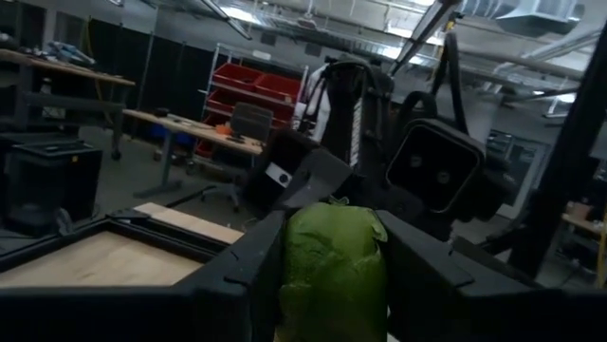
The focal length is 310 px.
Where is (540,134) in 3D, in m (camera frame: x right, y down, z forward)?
(3.441, -0.578, 4.462)

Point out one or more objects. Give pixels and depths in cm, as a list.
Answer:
- long workbench (191, 126): 291.6 cm

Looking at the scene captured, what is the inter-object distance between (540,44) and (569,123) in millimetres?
4416

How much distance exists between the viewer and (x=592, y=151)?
0.46m

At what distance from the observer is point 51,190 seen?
6.142 feet

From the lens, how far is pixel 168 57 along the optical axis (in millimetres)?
4143

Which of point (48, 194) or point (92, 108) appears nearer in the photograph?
point (48, 194)

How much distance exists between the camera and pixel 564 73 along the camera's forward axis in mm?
3766

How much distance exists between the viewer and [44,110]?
10.456ft

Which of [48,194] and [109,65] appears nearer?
[48,194]

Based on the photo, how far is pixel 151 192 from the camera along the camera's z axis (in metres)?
2.93

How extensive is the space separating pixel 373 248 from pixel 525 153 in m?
5.47

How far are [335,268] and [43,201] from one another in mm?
2423

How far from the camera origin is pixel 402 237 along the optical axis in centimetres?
8.3

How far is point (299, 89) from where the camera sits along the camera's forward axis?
3524mm

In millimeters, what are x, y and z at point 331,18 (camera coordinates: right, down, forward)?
(372, -2235, 4407)

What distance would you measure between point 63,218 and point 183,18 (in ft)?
15.45

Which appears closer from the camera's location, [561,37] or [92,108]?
[92,108]
